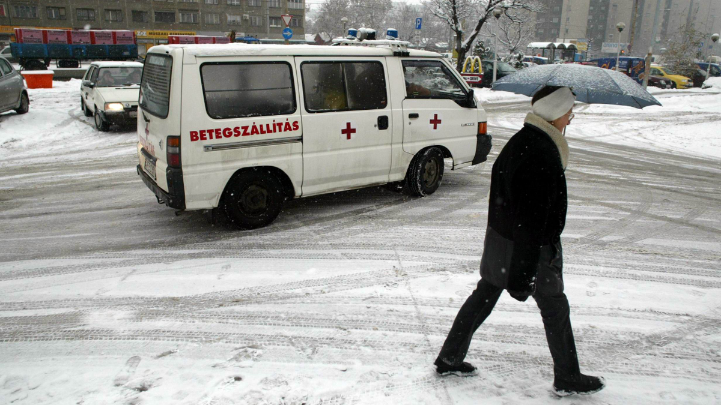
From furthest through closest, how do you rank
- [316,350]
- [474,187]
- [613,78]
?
[474,187] → [613,78] → [316,350]

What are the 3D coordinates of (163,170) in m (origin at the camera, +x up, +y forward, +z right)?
(0.33, 5.07, -1.98)

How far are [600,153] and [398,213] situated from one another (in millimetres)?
6667

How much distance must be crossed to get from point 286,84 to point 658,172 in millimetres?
7254

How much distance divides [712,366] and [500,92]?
71.6ft

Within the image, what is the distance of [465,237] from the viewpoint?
18.0 feet

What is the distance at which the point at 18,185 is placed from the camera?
25.2 feet

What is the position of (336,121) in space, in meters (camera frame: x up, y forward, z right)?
(0.93, 5.76, -0.28)

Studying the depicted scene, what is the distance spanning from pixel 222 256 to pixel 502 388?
3.00 metres

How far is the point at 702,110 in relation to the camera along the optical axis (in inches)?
707

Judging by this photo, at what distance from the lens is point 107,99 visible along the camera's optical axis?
462 inches

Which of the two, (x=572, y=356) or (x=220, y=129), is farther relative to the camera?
(x=220, y=129)

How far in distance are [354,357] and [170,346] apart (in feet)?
4.04

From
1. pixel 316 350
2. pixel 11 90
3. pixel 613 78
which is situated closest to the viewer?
pixel 316 350

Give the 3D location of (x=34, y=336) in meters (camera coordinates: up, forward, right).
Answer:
(-0.93, 3.49, -2.26)

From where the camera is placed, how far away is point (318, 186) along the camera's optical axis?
588 centimetres

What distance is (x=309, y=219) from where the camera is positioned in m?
6.07

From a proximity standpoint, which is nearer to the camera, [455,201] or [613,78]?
[613,78]

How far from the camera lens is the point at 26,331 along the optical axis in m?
3.55

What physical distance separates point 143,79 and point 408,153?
3.32 meters

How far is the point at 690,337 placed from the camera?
11.7 ft

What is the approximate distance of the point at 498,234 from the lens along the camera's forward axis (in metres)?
2.72

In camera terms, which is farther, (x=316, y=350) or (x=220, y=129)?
(x=220, y=129)
